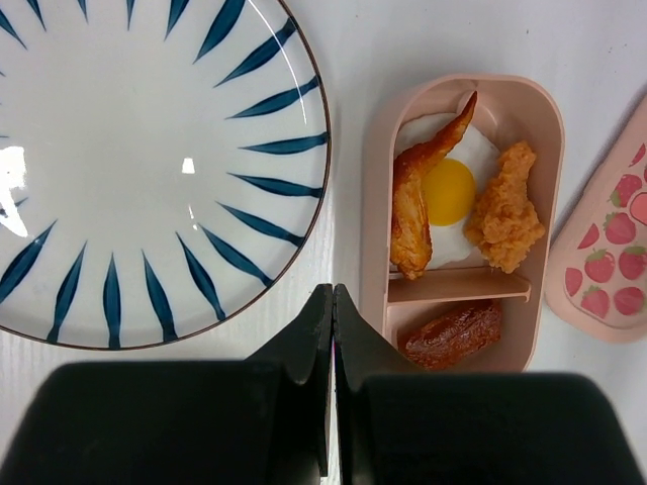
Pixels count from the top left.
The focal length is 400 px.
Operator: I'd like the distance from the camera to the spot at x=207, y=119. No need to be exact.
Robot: 0.19 metres
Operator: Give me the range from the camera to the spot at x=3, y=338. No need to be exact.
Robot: 0.20 metres
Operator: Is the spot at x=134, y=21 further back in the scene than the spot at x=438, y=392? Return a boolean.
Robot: true
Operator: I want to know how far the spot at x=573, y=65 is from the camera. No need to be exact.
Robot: 0.24 metres
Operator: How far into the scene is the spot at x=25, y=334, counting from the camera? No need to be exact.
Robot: 0.19 metres
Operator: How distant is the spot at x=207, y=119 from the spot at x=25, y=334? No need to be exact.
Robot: 0.14 metres
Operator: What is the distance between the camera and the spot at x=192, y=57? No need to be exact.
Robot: 0.19 metres
